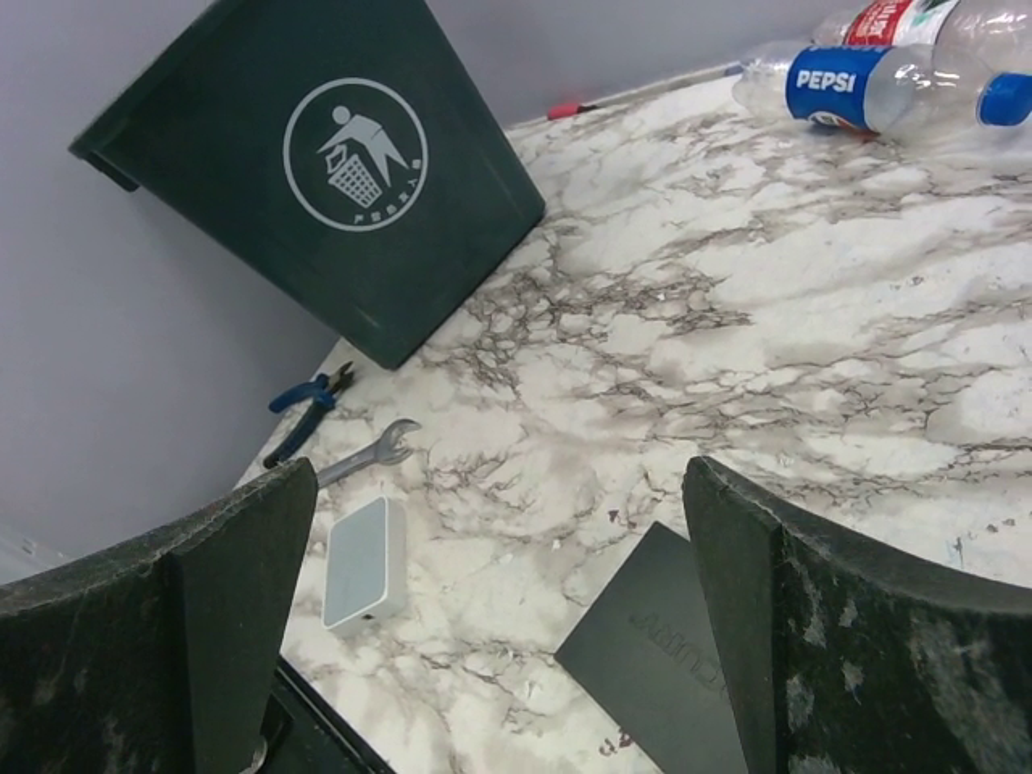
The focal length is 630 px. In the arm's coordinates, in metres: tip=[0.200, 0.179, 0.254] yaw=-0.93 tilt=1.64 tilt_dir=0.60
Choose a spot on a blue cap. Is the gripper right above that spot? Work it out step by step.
Blue cap: pixel (1005, 105)
Spot straight below the gripper: (794, 737)
Error right in the image ~ 0.242 m
Error up in the image ~ 0.315 m
Image right, in the arm's axes = (cos(yaw), sin(yaw)) = (cos(-0.93), sin(-0.93)) = (0.598, -0.802)
Image up, in the arm's axes = (-sin(yaw), cos(yaw)) = (0.802, 0.598)
Move = error right * image right + error up * image up = 0.242 * (0.598, -0.802) + 0.315 * (0.802, 0.598) = (0.397, -0.006) m
Target = tip + move = (0.200, 0.179) + (0.397, -0.006) = (0.597, 0.173) m
Distance to move = sqrt(0.397**2 + (-0.006)**2) = 0.397 m
Lined up (within 0.02 m)? 0.397 >= 0.02, so no
